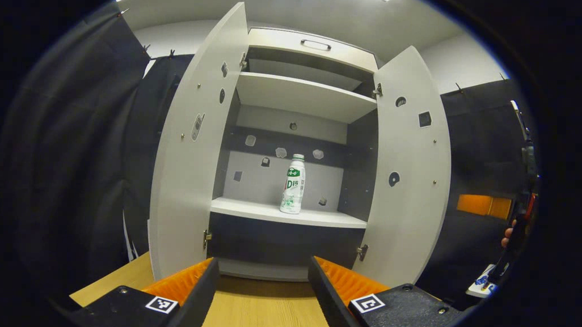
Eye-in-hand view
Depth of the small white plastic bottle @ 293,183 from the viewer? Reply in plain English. The small white plastic bottle @ 293,183 is at a depth of 0.559 meters.
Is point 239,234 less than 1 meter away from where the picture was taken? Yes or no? Yes
